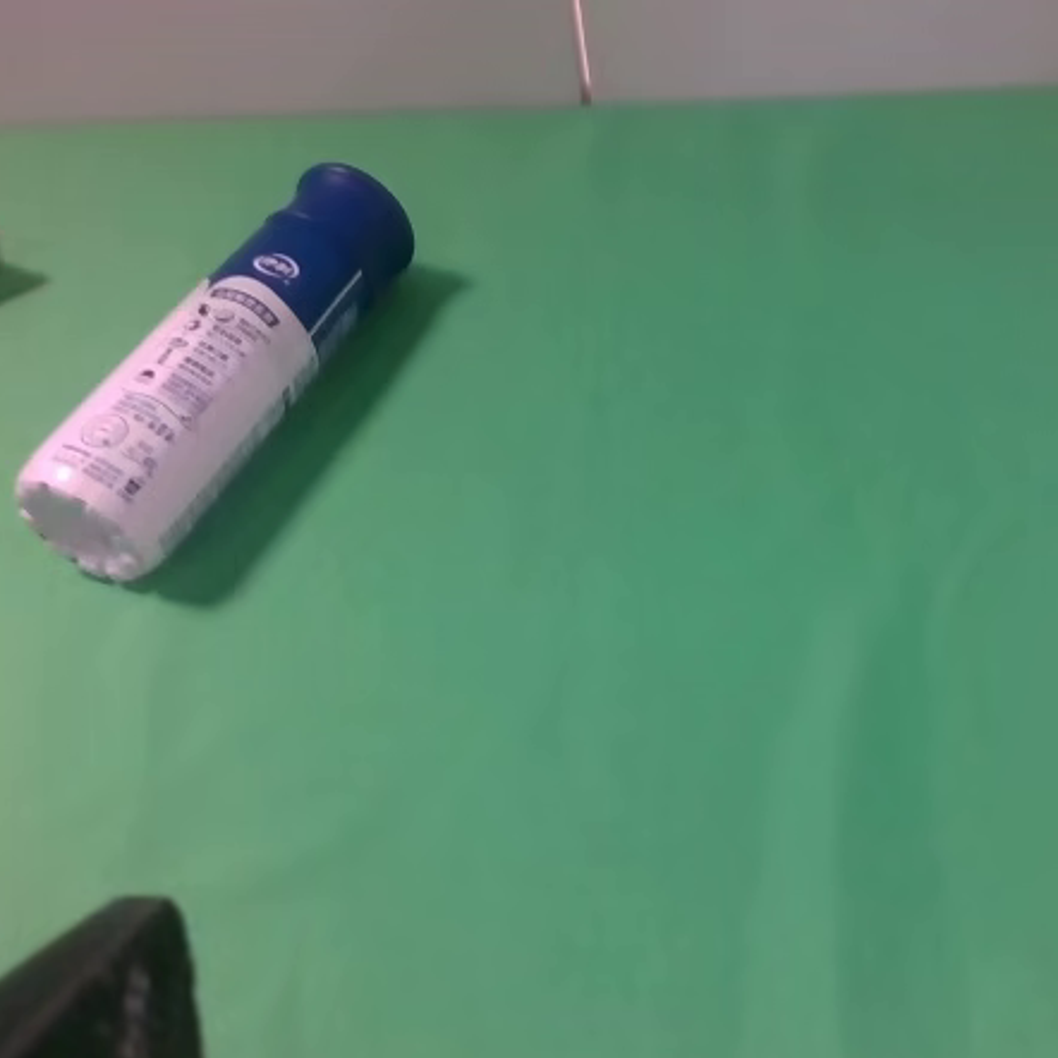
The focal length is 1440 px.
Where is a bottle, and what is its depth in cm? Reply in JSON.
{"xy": [144, 455], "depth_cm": 44.4}
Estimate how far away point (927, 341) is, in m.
0.529
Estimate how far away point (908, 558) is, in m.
0.458
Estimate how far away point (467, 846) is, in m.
0.397
